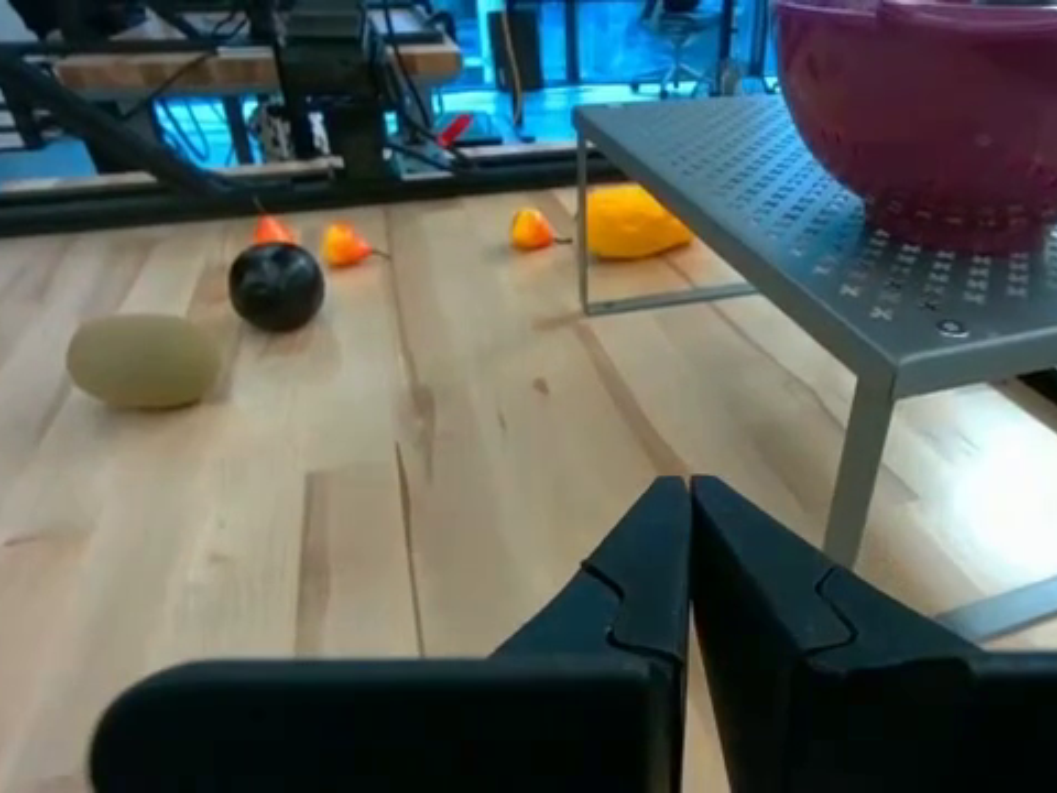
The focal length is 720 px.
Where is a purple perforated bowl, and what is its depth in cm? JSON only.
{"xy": [996, 117], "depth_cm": 18.1}
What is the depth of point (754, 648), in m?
0.07
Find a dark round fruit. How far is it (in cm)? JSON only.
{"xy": [276, 274], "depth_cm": 45.4}
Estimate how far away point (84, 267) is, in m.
0.55
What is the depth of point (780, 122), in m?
0.40
